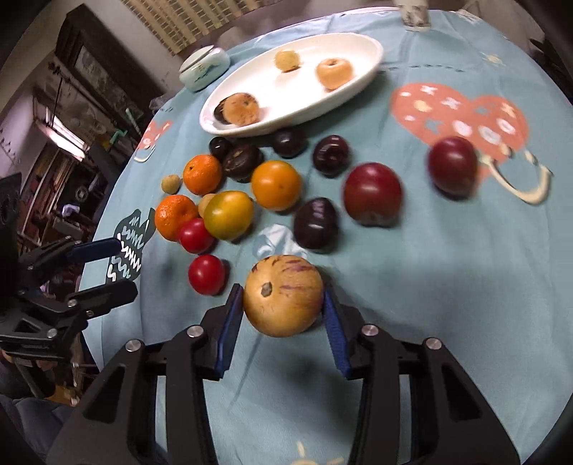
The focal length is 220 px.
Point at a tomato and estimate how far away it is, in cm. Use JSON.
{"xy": [206, 273], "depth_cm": 15.4}
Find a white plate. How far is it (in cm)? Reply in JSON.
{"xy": [293, 97], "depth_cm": 22.9}
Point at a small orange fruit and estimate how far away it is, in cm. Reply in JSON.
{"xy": [201, 173], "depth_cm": 20.4}
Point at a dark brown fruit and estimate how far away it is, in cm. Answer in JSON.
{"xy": [243, 158], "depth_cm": 19.2}
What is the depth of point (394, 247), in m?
0.12
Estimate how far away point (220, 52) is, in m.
0.39
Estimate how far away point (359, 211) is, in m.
0.12
